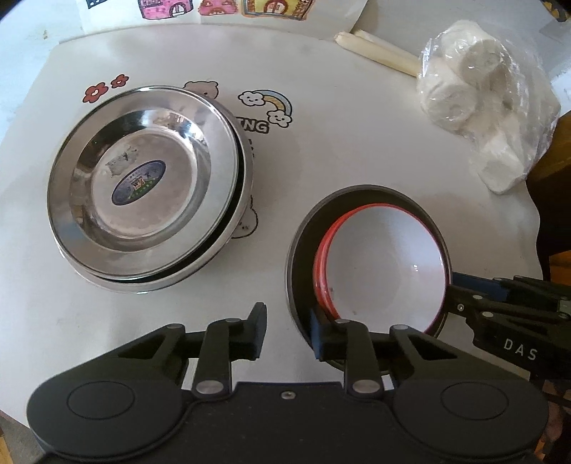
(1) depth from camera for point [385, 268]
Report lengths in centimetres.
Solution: 17.4 cm.
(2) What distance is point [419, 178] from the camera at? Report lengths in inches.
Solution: Approximately 10.0 in.
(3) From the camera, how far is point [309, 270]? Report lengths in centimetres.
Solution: About 14.9 cm.
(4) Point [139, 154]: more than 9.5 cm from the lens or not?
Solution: yes
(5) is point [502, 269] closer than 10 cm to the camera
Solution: no
